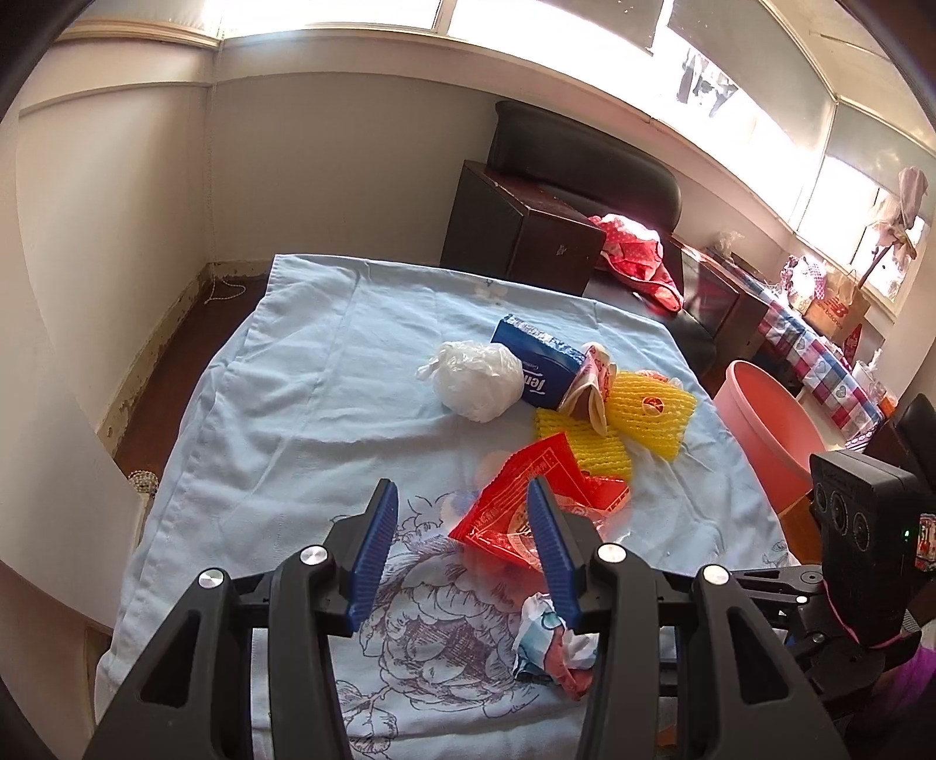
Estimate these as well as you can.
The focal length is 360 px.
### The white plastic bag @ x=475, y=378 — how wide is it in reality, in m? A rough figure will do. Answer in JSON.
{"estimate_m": 0.07}

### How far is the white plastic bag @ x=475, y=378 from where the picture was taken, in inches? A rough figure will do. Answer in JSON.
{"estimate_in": 9}

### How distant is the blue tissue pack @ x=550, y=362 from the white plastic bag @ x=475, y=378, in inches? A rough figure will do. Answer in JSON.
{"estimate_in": 3}

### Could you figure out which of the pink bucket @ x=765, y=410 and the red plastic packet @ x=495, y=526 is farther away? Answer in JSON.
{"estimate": "pink bucket"}

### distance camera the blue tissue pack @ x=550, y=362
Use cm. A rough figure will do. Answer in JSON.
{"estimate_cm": 27}

